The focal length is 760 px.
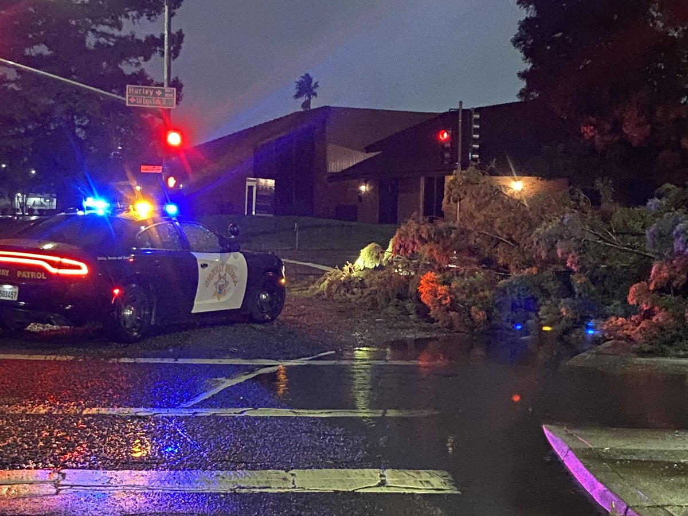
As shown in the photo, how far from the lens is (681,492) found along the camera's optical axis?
193 inches

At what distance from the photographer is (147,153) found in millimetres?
39094

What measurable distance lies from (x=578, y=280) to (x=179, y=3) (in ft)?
86.4

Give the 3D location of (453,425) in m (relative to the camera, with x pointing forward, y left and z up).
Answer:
(6.45, -0.94, -1.42)

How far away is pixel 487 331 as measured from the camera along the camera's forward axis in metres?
11.3

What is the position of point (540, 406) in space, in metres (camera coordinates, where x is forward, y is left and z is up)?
(7.07, -1.84, -1.39)

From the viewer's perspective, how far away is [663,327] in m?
9.48

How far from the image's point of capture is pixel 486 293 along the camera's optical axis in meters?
11.6

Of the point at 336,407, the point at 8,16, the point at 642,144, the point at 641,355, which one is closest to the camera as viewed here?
the point at 336,407

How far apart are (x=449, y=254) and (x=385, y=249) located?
3146mm

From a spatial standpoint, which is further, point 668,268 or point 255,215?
point 255,215

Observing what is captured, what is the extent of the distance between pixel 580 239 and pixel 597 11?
13786mm

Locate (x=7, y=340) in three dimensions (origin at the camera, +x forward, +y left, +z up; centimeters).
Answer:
(924, 411, -100)

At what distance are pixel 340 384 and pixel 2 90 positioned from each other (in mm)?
32535

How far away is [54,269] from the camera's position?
27.7 feet

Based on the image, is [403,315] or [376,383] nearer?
[376,383]

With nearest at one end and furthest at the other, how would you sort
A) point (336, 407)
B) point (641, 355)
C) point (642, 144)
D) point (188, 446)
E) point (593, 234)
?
point (188, 446)
point (336, 407)
point (641, 355)
point (593, 234)
point (642, 144)

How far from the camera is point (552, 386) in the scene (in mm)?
7848

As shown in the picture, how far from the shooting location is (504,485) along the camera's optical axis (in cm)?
513

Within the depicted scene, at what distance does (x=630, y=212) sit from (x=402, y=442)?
7.62 m

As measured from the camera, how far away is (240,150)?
42406 mm

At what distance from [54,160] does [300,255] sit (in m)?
18.9

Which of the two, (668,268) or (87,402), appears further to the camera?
(668,268)
